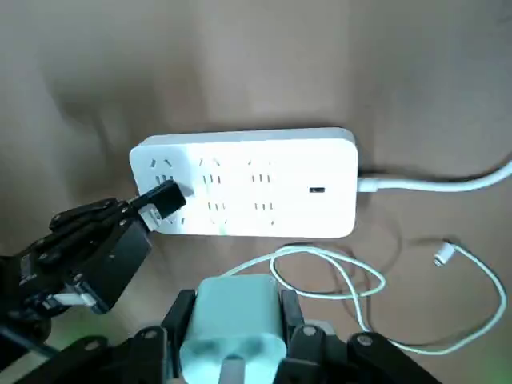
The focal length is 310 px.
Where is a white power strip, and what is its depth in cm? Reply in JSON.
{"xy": [283, 183], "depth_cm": 24.1}
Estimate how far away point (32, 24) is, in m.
0.241
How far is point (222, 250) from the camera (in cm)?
32.1
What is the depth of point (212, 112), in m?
0.253
